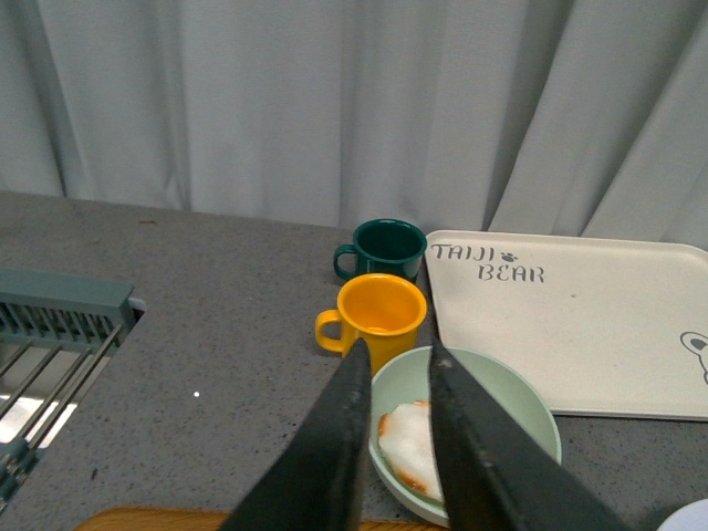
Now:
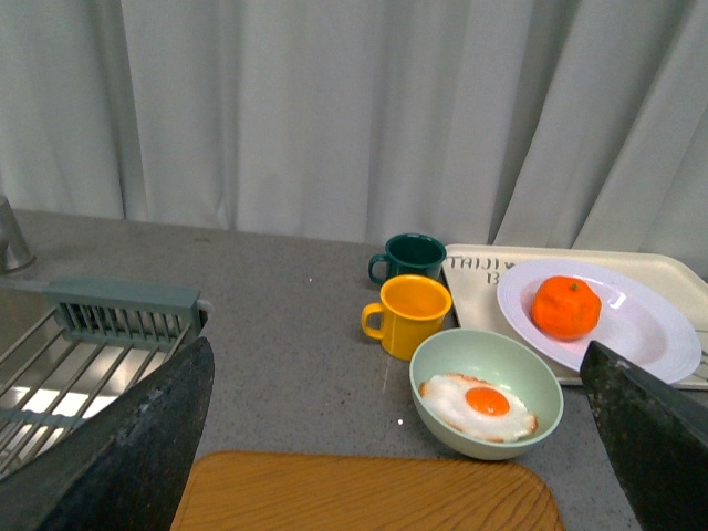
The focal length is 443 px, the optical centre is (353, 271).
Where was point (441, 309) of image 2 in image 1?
[414, 319]
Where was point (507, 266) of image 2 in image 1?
[503, 256]
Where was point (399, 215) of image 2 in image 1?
[377, 195]
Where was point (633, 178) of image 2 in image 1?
[658, 154]
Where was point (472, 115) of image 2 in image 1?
[464, 73]
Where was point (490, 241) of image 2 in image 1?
[485, 227]
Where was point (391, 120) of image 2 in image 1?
[364, 79]
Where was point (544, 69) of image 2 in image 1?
[555, 14]
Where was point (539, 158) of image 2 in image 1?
[544, 128]
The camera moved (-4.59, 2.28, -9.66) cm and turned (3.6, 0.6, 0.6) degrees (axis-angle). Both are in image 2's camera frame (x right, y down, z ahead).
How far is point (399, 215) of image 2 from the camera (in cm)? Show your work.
Match in image 1: (377, 195)
Lens distortion: small
Without the rotation = (377, 195) rotated by (-3.6, -0.6, -0.6) degrees = (372, 223)
Parallax in x = 372 - 399 = -27 px
Pixels from centre = 372 - 353 = 19 px
Depth = (focal length × move right - pixels from centre × move ahead) / parallax = (443 × (-4.59) - 19 × (-9.66)) / (-27) = (-2033.37 - (-183.54)) / (-27) = -1849.83 / (-27) = 68.5 cm
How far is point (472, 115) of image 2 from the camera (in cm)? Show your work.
Match in image 1: (464, 73)
Lens distortion: small
Without the rotation = (464, 73) rotated by (-3.6, -0.6, -0.6) degrees = (454, 105)
Parallax in x = 454 - 472 = -18 px
Pixels from centre = 454 - 353 = 101 px
Depth = (focal length × move right - pixels from centre × move ahead) / parallax = (443 × (-4.59) - 101 × (-9.66)) / (-18) = (-2033.37 - (-975.66)) / (-18) = -1057.71 / (-18) = 58.8 cm
